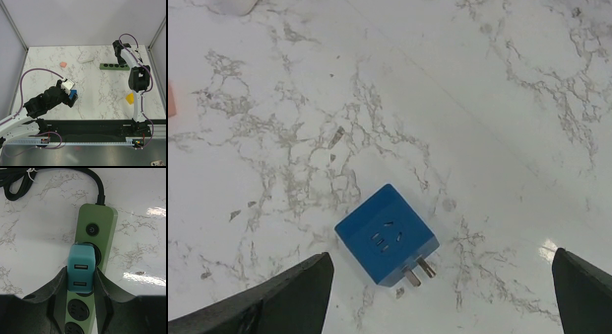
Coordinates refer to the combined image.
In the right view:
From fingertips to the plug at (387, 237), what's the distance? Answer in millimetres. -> 159 millimetres
